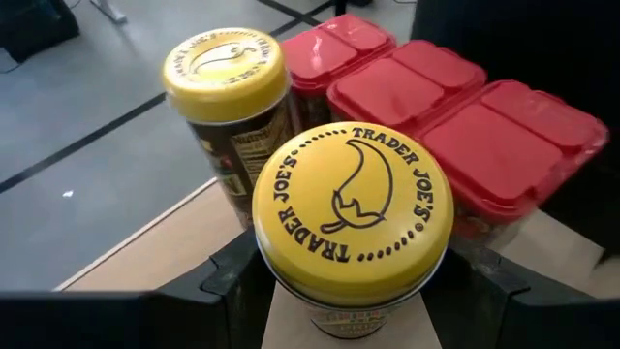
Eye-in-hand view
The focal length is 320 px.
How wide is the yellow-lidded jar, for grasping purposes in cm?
Close to 5.0 cm.
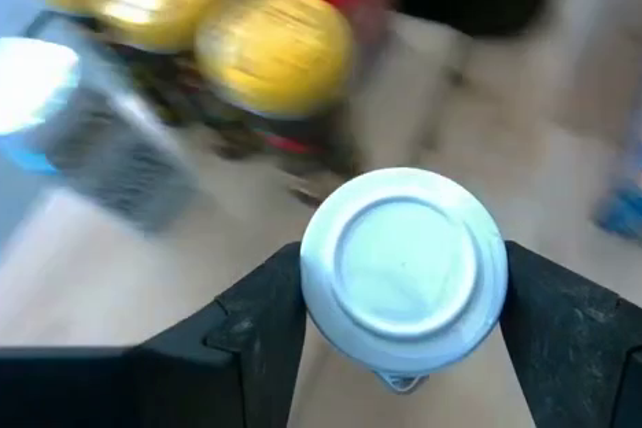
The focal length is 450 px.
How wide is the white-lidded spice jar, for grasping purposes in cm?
Close to 4.6 cm.
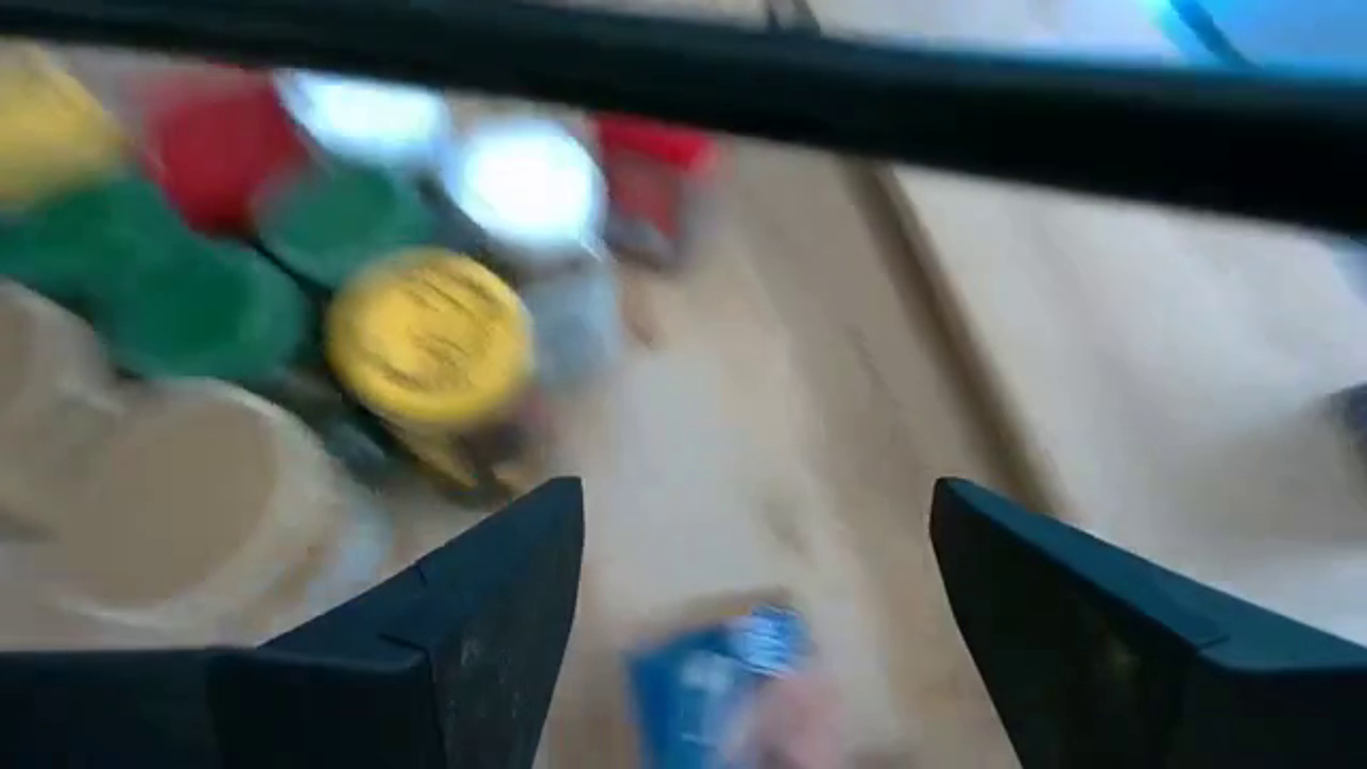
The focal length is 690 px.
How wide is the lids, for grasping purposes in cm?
Close to 5.5 cm.
